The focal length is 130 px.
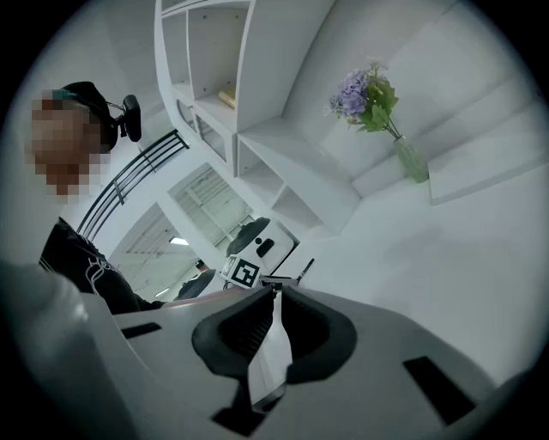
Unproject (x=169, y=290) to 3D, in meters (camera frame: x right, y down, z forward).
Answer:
(-3.836, 2.520, 3.525)

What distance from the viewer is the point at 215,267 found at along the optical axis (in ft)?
5.233

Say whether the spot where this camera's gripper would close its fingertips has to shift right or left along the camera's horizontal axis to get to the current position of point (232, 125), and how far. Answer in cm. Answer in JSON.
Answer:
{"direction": "left", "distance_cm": 15.8}

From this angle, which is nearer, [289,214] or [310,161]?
[310,161]

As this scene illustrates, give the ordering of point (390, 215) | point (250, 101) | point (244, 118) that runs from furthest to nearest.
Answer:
point (244, 118) > point (250, 101) > point (390, 215)

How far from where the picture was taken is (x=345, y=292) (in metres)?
0.219

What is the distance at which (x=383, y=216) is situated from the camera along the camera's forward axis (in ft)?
0.971

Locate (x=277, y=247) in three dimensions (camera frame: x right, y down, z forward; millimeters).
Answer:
(10, 230, 1076)

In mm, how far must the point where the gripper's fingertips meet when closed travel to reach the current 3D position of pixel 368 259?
244

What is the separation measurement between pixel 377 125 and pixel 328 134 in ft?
0.896

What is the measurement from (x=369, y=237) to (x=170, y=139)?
11.084 feet

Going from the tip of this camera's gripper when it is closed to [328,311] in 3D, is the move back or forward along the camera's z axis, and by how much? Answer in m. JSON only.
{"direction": "back", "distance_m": 0.045}

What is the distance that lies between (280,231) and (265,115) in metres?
0.906

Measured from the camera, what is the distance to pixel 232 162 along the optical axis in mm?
569

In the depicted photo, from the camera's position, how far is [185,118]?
59.7cm

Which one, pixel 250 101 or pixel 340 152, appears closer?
pixel 250 101

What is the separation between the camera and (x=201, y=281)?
35.41 inches

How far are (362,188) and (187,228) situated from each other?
1967 mm

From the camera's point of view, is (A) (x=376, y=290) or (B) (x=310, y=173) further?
(B) (x=310, y=173)

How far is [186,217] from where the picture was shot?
1620 mm

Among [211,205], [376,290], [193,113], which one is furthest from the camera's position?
[211,205]

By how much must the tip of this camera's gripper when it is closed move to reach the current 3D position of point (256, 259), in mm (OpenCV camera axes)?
(-156, 256, 902)

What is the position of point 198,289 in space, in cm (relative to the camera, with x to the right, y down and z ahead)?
(-60.0, 52.9, 84.4)

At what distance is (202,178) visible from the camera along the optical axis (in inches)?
91.48

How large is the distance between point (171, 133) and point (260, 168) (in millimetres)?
2867

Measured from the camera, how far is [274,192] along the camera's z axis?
27.89 inches

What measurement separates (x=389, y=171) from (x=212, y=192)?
320.8 cm
